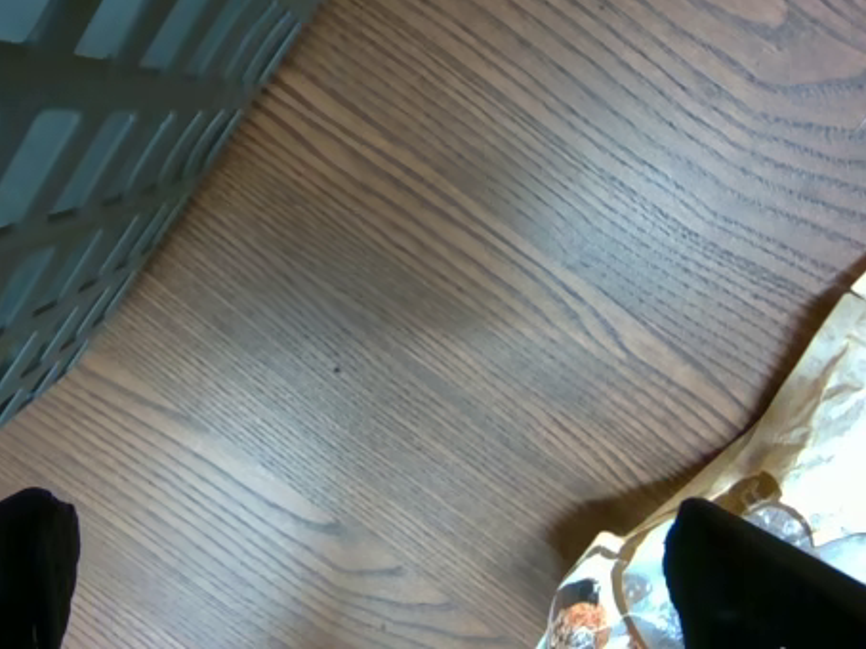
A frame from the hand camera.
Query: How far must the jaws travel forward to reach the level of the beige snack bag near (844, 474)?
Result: ~0.110 m
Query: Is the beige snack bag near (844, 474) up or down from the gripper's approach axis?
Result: Down
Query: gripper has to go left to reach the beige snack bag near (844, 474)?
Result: No
